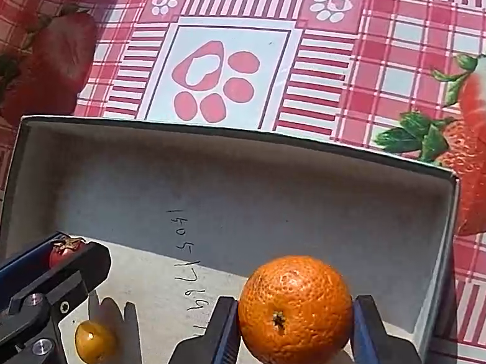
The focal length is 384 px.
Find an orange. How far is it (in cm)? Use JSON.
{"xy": [294, 313], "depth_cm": 10.6}
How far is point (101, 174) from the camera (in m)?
0.18
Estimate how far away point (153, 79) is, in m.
0.18
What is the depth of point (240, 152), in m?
0.15
